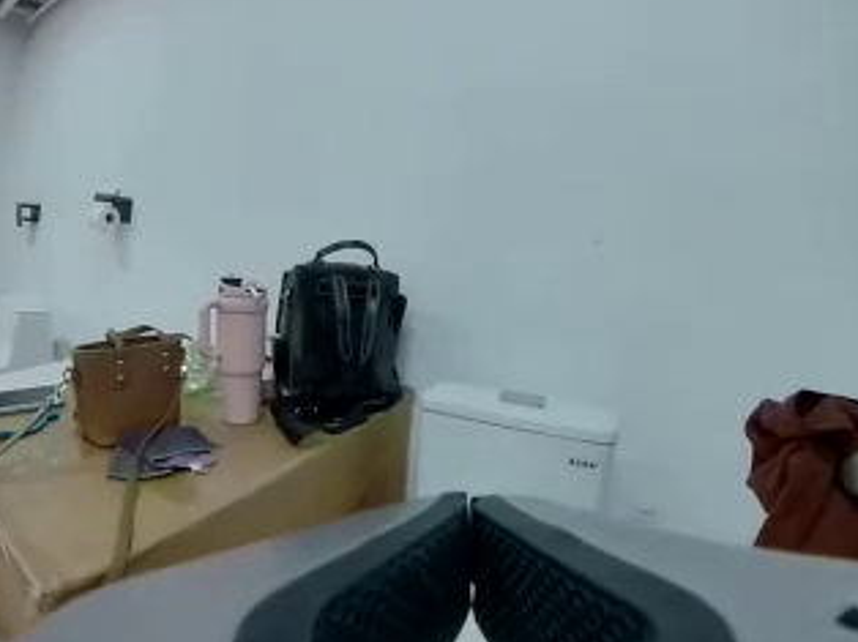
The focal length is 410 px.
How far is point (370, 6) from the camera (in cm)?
99.2
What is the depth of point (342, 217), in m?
1.026
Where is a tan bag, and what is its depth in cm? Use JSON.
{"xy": [124, 375], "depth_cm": 52.5}
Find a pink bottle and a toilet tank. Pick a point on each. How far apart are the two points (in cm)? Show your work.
Pink bottle: at (233, 323), depth: about 65.9 cm
Toilet tank: at (476, 438), depth: about 72.1 cm
Offset in the image plane: about 47.2 cm
Depth offset = 72.1 - 65.9 = 6.2 cm
Distance = sqrt(offset in the image plane^2 + depth offset^2) = sqrt(47.2^2 + 6.2^2) = 47.6 cm
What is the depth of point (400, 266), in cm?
98.5
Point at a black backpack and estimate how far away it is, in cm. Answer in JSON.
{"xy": [337, 342], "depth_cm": 77.0}
